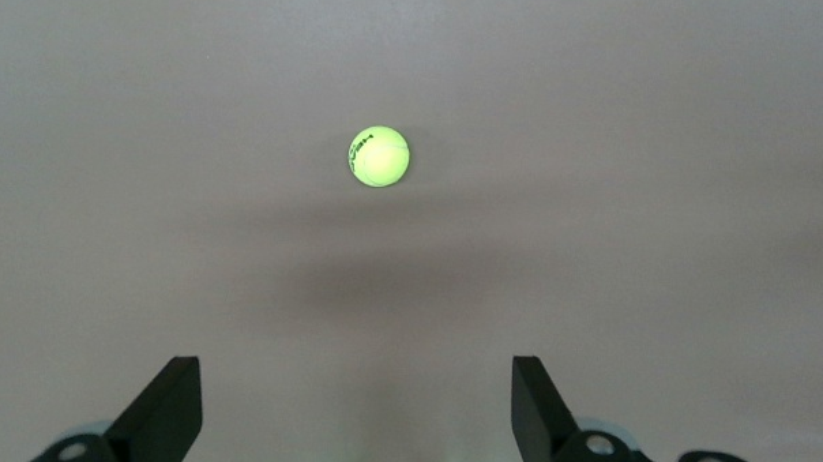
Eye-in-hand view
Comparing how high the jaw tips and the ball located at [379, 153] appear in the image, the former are lower.
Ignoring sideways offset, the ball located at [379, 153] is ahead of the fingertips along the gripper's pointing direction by 0.393 m.
